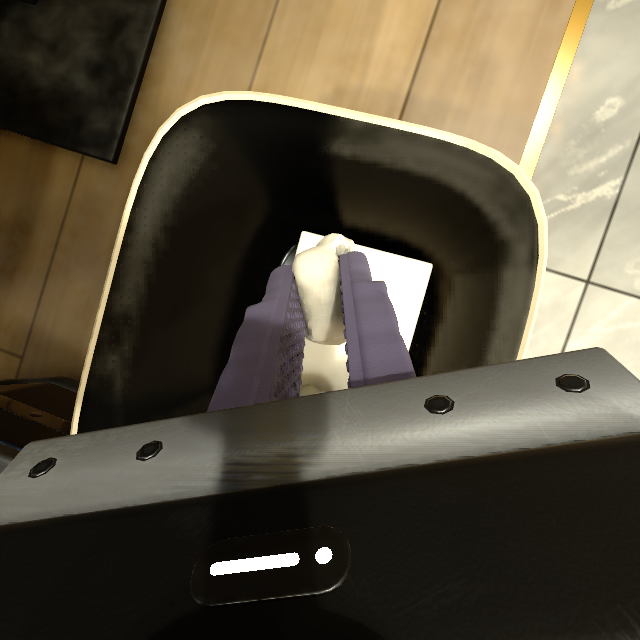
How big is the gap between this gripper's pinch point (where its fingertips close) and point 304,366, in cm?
13.7

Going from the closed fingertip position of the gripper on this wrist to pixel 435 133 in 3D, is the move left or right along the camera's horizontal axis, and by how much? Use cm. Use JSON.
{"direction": "right", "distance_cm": 6.1}

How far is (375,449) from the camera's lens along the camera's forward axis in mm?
62

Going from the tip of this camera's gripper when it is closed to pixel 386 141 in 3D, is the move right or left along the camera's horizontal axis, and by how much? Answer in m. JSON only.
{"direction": "right", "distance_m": 0.037}

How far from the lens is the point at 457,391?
0.228 feet

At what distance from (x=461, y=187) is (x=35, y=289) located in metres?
0.585

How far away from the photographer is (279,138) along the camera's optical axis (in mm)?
274

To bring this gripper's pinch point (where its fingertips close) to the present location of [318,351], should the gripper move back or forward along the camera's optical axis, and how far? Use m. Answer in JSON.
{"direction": "forward", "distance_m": 0.125}

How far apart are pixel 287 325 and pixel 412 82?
1.654ft

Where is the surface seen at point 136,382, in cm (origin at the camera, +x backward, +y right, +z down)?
(-29.9, -13.2, 4.5)

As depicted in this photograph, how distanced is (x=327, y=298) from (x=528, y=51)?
52.6 cm

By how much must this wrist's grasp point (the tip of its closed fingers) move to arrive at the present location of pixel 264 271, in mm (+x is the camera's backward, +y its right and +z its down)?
(-309, -67, -41)

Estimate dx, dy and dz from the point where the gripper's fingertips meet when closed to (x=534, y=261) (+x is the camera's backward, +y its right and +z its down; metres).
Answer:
(-0.041, 0.115, -0.016)

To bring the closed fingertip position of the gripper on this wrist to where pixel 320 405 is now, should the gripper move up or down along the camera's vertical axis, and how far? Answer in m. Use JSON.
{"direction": "down", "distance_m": 0.031}

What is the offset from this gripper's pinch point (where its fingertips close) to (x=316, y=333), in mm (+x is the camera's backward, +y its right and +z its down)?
(13, -3, 22)

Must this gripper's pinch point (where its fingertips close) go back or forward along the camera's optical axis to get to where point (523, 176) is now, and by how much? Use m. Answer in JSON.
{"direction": "forward", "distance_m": 0.035}

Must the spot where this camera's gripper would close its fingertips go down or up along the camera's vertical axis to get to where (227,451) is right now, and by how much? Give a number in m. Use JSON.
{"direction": "down", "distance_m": 0.038}

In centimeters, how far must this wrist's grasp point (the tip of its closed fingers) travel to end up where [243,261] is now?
25.7

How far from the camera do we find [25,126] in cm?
57.0

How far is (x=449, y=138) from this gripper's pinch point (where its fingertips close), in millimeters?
114
